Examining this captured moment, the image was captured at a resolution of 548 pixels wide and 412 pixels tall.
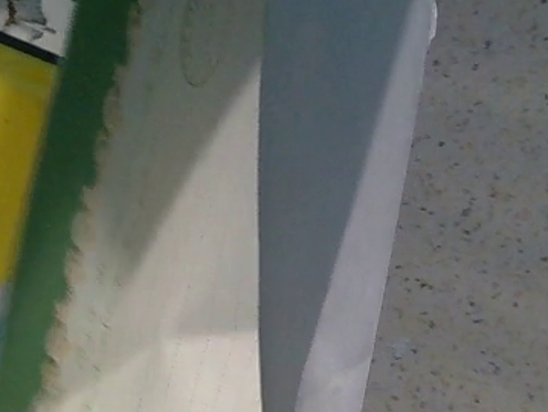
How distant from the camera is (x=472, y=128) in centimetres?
28.9

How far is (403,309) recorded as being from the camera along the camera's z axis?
0.285 meters

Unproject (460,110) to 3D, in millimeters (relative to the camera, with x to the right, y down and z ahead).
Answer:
(91, -46, 297)

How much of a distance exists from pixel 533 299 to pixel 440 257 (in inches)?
1.87

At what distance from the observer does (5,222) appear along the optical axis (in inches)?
4.37

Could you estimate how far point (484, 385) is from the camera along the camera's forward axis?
25.0cm

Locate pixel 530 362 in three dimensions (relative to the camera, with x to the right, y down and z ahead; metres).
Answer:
(0.105, 0.064, 0.241)

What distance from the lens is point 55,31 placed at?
412mm

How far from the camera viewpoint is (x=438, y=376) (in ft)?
0.868

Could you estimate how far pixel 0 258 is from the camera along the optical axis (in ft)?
0.376

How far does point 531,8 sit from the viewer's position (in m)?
0.288

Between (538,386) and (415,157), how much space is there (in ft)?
0.408

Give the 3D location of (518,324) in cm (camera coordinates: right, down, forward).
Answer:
(10.3, 5.0, 24.9)

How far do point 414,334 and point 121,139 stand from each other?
214mm

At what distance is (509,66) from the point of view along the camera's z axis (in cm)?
28.6
